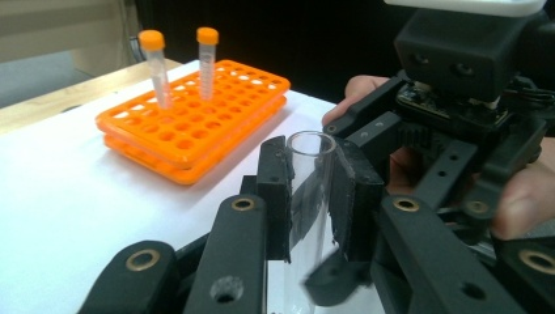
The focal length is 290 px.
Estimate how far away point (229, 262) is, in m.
0.054
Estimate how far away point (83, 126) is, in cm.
35.7
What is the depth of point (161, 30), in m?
1.341
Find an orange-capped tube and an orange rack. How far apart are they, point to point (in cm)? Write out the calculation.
Orange-capped tube: pixel (207, 34), depth ~ 29.7 cm
Orange rack: pixel (178, 139), depth ~ 28.1 cm
Gap across the image ~ 11.4 cm
Depth gap = 29.7 - 28.1 = 1.6 cm
Distance = sqrt(gap across the image**2 + depth gap**2) = sqrt(11.4**2 + 1.6**2) = 11.5 cm
